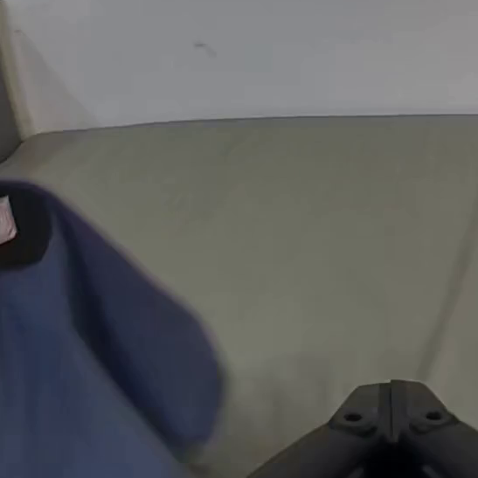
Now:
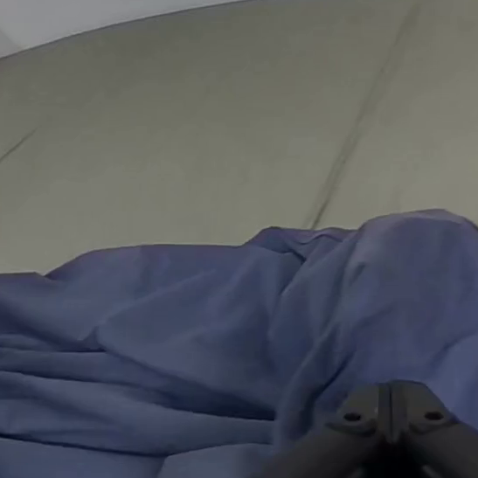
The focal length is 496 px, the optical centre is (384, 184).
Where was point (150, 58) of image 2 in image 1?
[242, 169]
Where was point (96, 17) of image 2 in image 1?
[179, 107]
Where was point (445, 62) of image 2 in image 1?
out of view
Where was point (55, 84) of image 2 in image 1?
[144, 177]
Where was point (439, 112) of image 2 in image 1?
out of view
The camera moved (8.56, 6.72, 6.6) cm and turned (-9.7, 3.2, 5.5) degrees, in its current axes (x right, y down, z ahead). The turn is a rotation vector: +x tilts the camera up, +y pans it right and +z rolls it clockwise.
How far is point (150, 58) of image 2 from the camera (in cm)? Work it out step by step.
In image 1: (242, 169)
Lens distortion: too large to triangulate
Depth ≈ 75.2 cm
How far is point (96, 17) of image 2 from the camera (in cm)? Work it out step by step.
In image 1: (179, 107)
Lens distortion: too large to triangulate
Depth ≈ 97.4 cm
